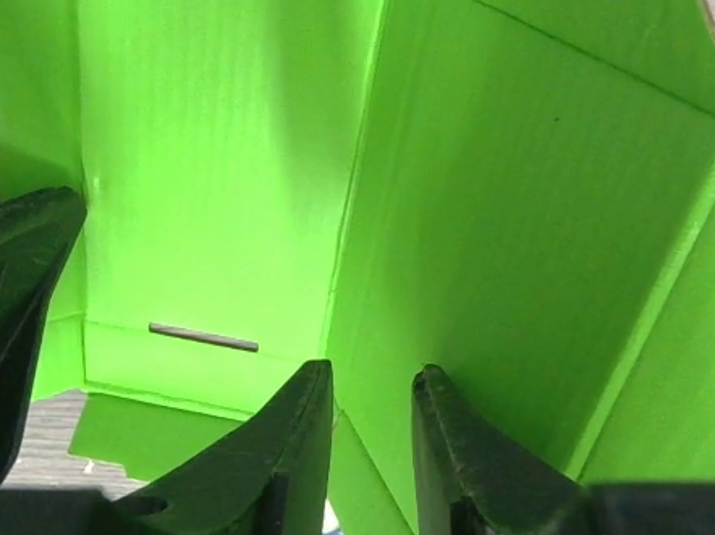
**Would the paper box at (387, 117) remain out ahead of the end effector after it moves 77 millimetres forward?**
no

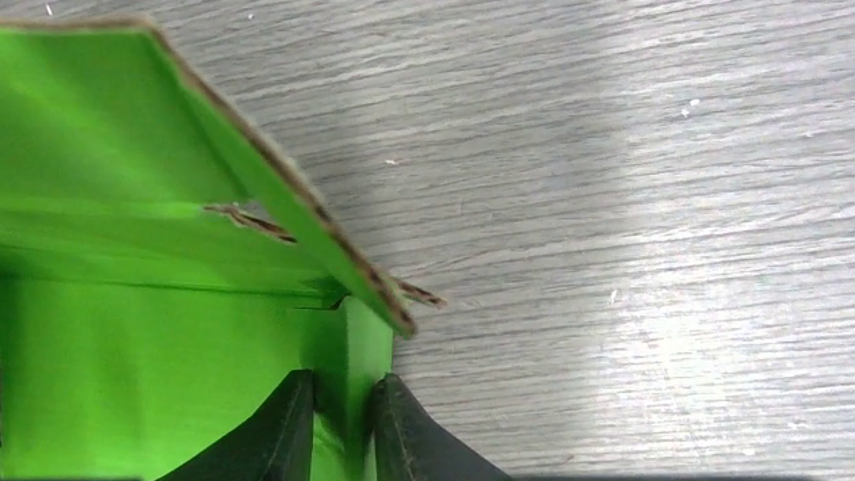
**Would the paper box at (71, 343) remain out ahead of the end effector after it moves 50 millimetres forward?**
no

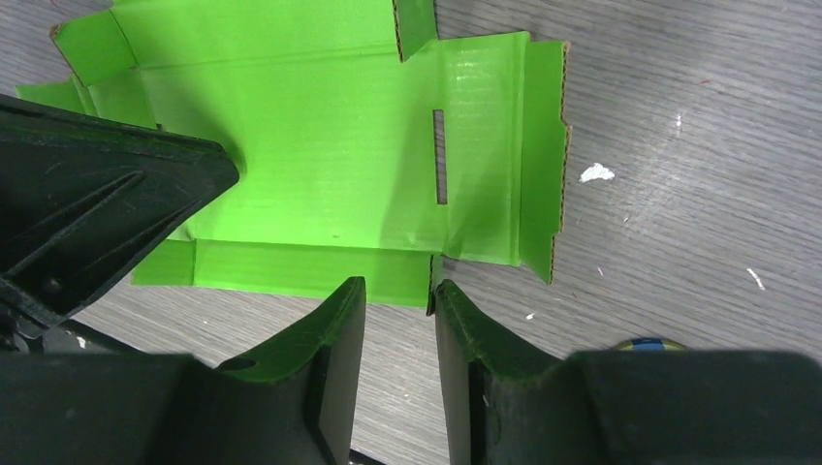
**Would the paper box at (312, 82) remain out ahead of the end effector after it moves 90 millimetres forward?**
no

